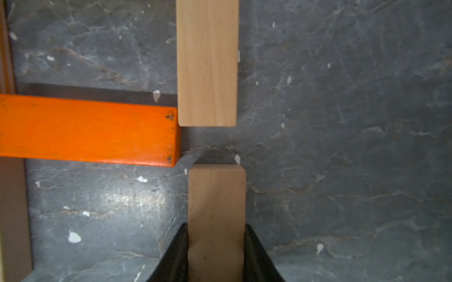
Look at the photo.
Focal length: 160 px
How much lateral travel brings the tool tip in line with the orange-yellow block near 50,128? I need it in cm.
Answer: 8.3 to the left
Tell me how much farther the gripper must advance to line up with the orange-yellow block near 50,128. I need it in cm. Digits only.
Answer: 0.9
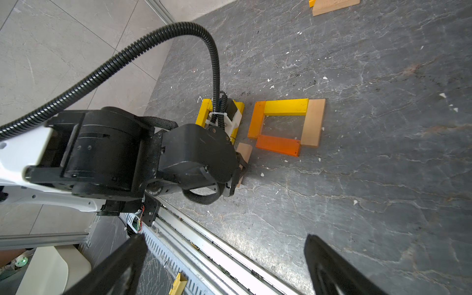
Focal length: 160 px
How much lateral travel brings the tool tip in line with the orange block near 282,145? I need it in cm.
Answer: 10.9 to the right
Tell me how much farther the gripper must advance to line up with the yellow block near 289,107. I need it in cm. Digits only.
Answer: 28.9
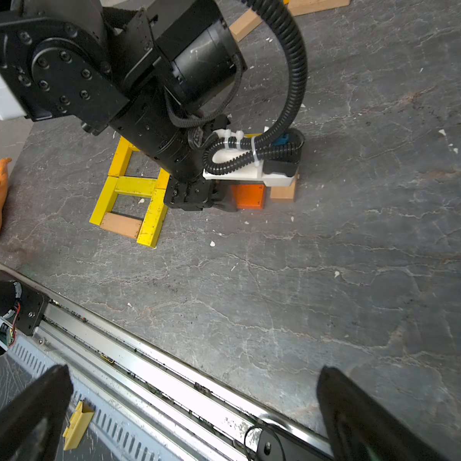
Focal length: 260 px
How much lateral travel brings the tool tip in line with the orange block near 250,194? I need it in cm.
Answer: 6.9 to the right
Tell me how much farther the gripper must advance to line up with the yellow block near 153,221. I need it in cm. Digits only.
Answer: 30.9
